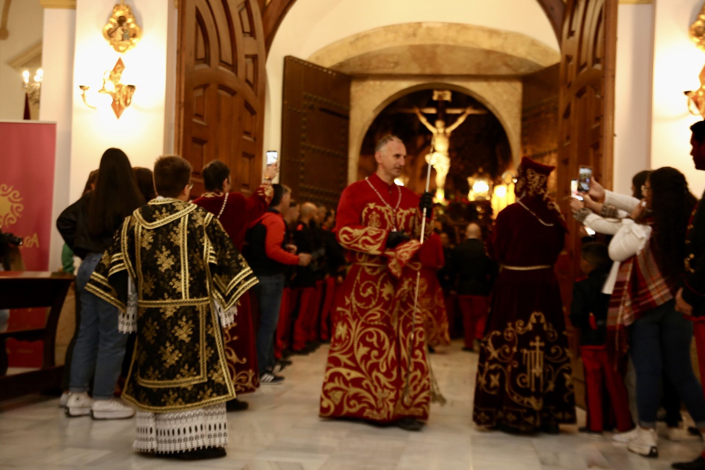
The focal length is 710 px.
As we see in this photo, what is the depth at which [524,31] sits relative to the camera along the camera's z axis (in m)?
11.3

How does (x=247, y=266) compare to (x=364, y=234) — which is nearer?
(x=247, y=266)

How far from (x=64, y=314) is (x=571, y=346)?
450cm

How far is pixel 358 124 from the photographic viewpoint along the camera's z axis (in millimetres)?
13016

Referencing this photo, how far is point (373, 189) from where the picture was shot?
4543mm

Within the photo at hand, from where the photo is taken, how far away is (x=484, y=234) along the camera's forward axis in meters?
12.7

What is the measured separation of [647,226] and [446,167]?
997cm

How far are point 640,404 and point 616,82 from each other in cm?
330

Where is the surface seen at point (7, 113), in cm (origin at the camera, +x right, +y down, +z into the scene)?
(-549, -194, 1126)

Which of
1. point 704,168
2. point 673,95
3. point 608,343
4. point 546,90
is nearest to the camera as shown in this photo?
point 704,168

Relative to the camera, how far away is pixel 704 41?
18.9 feet

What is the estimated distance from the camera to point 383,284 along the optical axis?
4.45 m

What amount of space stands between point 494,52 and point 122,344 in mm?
9200

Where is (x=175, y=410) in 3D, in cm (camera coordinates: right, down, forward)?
(-86, 85, 341)

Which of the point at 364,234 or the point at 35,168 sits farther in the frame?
the point at 35,168

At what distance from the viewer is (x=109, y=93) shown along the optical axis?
6.21 m

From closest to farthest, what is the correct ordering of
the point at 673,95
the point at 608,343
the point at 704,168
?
the point at 704,168
the point at 608,343
the point at 673,95

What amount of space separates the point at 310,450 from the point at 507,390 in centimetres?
129

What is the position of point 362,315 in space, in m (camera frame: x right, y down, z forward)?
(0.06, 0.50, 4.45)

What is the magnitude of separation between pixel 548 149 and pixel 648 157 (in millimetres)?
5429

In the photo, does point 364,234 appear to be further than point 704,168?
Yes

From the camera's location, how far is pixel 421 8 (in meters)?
11.5

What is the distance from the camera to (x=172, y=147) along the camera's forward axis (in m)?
6.43
